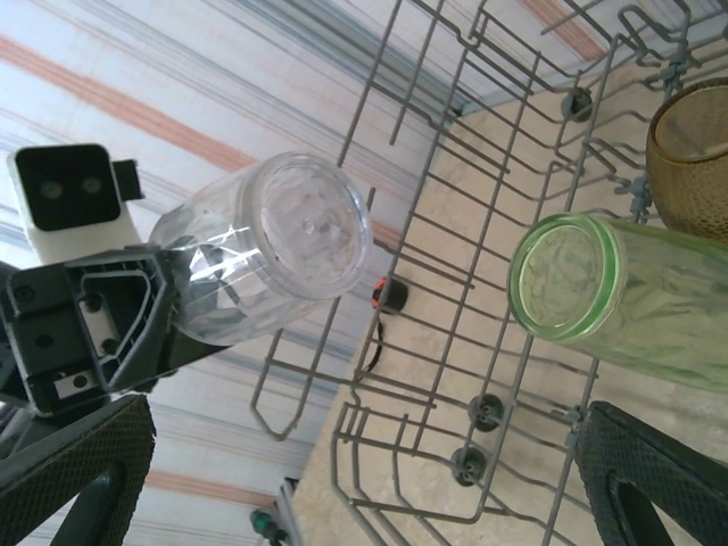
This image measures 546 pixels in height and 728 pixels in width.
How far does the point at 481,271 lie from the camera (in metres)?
0.542

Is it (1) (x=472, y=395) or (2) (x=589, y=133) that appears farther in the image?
(1) (x=472, y=395)

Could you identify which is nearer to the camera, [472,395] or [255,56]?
[472,395]

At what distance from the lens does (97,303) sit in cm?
21.1

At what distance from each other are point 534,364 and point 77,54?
27.38 inches

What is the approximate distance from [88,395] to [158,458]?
1.974 ft

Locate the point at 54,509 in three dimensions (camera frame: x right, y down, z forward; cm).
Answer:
(-4.7, 3.6, 6.7)

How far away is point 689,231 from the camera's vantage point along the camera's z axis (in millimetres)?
263

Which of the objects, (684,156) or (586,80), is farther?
(586,80)

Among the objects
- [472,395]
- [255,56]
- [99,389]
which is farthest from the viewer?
[255,56]

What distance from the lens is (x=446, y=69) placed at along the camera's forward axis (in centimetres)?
71.1

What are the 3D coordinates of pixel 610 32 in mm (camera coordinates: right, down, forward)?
(252, -241, 450)

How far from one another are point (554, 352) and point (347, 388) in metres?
0.401

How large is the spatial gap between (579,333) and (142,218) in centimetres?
64.2

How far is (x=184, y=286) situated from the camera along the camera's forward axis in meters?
0.183

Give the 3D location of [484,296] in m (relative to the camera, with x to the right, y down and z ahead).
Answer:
(0.143, 0.030, 0.521)

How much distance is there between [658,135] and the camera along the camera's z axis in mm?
239

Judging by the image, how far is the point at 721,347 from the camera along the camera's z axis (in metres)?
0.204

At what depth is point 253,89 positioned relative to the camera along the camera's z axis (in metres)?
0.693

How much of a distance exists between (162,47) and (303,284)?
0.639 metres

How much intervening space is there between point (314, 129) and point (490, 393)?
50.1cm

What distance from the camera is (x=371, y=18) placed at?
663 millimetres

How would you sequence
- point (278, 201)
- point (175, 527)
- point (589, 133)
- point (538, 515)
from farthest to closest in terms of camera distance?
point (175, 527) → point (589, 133) → point (538, 515) → point (278, 201)
